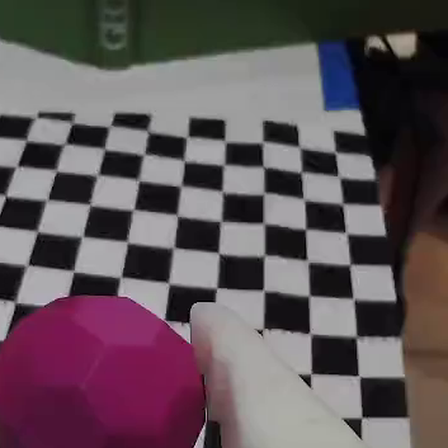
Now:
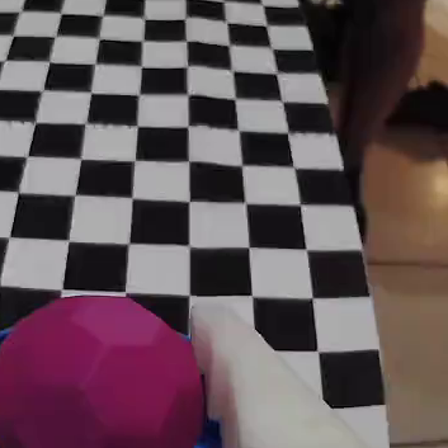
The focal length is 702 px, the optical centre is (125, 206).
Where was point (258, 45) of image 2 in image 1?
[332, 224]
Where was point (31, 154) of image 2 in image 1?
hidden
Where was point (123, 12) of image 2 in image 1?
[201, 179]
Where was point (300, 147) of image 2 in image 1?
[365, 349]
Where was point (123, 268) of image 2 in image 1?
out of view
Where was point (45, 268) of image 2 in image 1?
out of view
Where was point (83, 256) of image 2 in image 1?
out of view
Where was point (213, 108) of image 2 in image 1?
[287, 303]
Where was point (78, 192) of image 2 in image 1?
hidden
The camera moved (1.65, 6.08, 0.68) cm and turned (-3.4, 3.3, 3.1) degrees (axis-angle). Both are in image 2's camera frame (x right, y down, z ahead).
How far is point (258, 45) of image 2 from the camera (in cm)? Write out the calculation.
Same point in image 1: (332, 224)
Lens distortion: too large to triangulate
Estimated depth ≈ 31.5 cm
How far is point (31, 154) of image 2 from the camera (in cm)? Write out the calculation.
Same point in image 1: hidden, so can't triangulate
Estimated depth ≈ 26.2 cm
